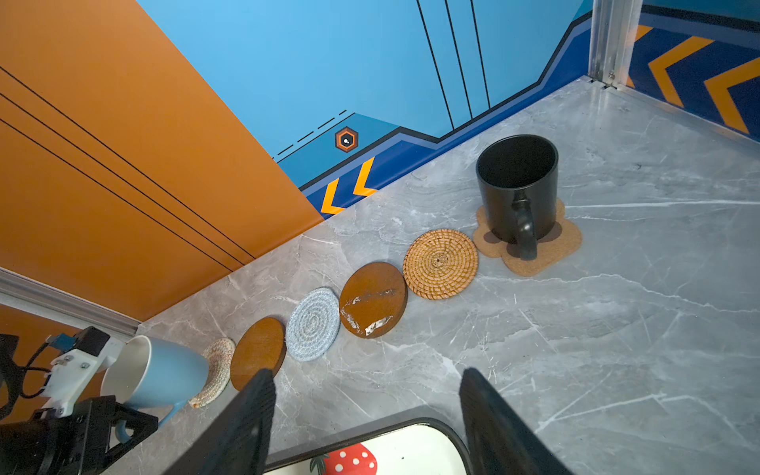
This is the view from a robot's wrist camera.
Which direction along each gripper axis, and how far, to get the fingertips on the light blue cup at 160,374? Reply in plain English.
In the gripper's own frame, the offset from the fingertips to the light blue cup at 160,374 is 27.9 centimetres to the left, 23.6 centimetres down and 17.8 centimetres forward.
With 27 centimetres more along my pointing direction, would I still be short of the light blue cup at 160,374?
no
